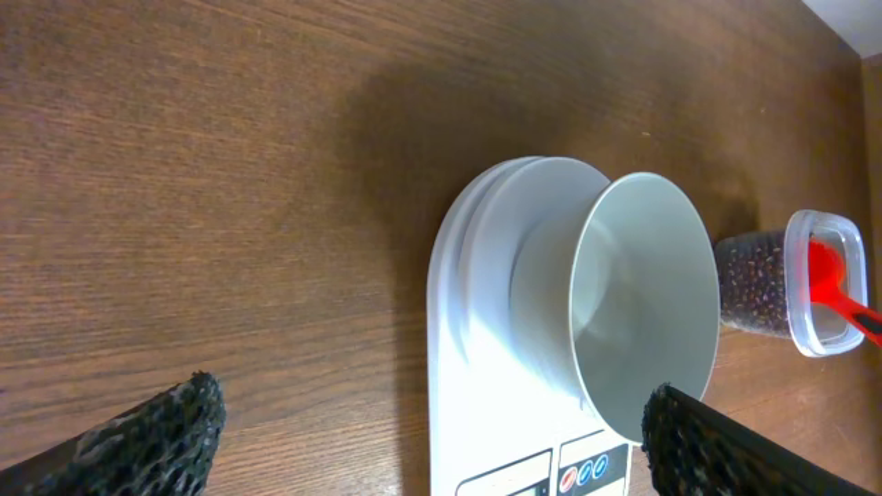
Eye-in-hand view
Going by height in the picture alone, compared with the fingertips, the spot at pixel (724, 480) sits lower.
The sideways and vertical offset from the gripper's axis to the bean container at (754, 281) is 256 millimetres right and 112 millimetres down.
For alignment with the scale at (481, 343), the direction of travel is right.
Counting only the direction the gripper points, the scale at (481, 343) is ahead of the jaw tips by 95 millimetres.
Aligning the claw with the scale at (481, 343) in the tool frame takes 19 millimetres right and 57 millimetres down.
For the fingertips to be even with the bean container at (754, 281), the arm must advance 245 millimetres.
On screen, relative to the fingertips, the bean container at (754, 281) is higher.
